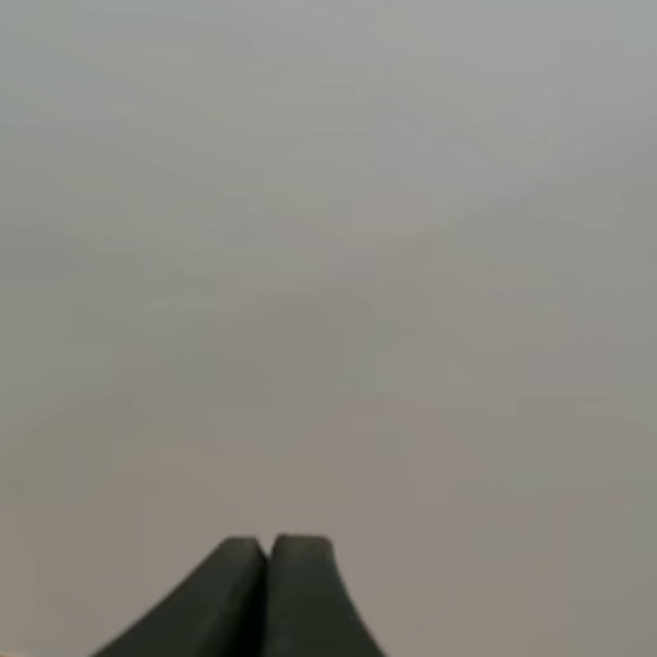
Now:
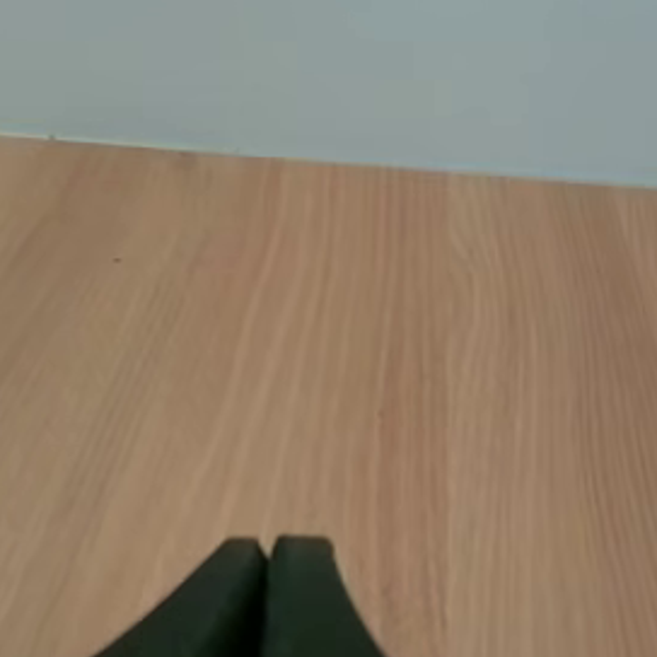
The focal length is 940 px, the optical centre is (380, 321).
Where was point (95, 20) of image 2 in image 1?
[102, 583]
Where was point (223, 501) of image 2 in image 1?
out of view
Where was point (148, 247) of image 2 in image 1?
out of view
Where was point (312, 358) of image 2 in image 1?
out of view
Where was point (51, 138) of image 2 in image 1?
out of view
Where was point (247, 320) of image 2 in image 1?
out of view
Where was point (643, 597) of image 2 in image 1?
out of view
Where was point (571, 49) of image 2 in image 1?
[481, 653]
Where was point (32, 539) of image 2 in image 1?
out of view
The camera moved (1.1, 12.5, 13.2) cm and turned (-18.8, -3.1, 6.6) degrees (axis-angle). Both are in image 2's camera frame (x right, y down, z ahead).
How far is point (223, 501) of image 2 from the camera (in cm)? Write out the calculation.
Match in image 1: out of view, so can't triangulate
Depth ≈ 28.9 cm
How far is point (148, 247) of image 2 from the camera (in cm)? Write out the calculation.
Match in image 1: out of view, so can't triangulate
Depth ≈ 40.0 cm
